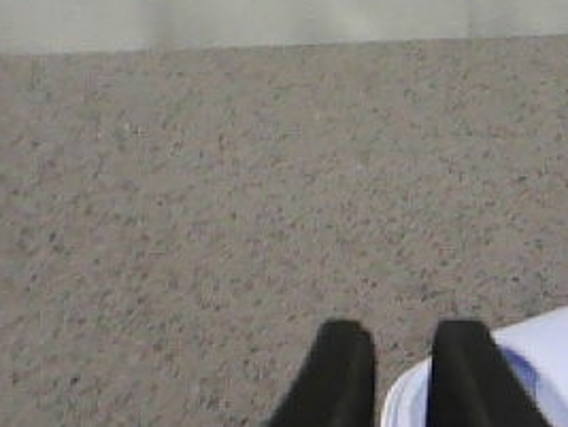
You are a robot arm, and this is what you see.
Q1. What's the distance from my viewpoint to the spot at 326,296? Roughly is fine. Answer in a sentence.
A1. It's about 41 centimetres away.

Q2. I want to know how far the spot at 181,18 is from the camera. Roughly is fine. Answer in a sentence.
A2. I'd say 60 centimetres.

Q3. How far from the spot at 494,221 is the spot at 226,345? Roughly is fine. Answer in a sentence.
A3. It comes to 13 centimetres.

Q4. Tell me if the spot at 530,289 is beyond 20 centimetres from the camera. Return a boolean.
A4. true

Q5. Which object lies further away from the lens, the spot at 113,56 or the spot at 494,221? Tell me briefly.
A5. The spot at 113,56.

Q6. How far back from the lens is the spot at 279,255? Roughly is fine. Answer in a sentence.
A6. It's roughly 43 centimetres from the lens.

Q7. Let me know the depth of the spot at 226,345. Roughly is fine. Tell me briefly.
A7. Approximately 39 centimetres.

